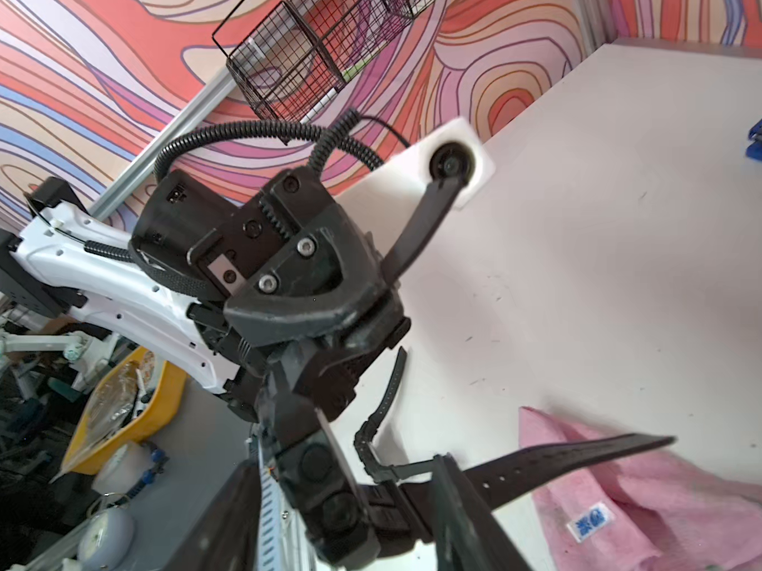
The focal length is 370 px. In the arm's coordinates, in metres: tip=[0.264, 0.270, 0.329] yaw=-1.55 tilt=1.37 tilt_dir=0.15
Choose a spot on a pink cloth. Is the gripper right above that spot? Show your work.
Pink cloth: at (698, 536)
Going straight down, the gripper lands at: (363, 487)
Gap right in the picture: about 0.092 m
Gap up in the picture: about 0.045 m, ignoring height (the point only appears below the landing spot because of the viewpoint)
Picture right, in the arm's axes = (cos(yaw), sin(yaw)) = (cos(-1.55), sin(-1.55)) = (0.021, -1.000)
Picture up, in the arm's axes = (-sin(yaw), cos(yaw)) = (1.000, 0.021)
Move = gap right * picture right + gap up * picture up = 0.092 * (0.021, -1.000) + 0.045 * (1.000, 0.021) = (0.047, -0.091) m
New position = tip + move = (0.264, 0.270) + (0.047, -0.091) = (0.311, 0.179) m
Distance to move = sqrt(0.047^2 + (-0.091)^2) = 0.102 m
Lined up (within 0.02 m)? 0.102 >= 0.02, so no
